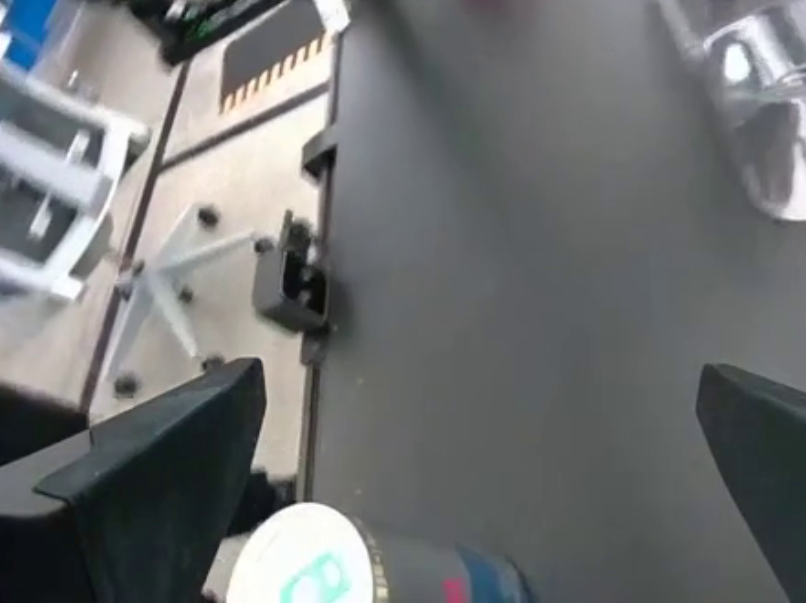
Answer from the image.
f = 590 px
In this camera frame, is the teal-topped can located at (313, 574) above or below where the gripper is pointing, i.e. should it move up or down? -> Judging by the wrist camera, the tool tip reaches alignment with the teal-topped can located at (313, 574) by moving down.
For the teal-topped can located at (313, 574), what's the left/right correction for the gripper? Roughly is fine. -> To be in line with the teal-topped can located at (313, 574), the fingertips should slide 2 inches left.
if the hand moves 2 inches straight ahead, does it still fall short of the teal-topped can located at (313, 574) -> nope
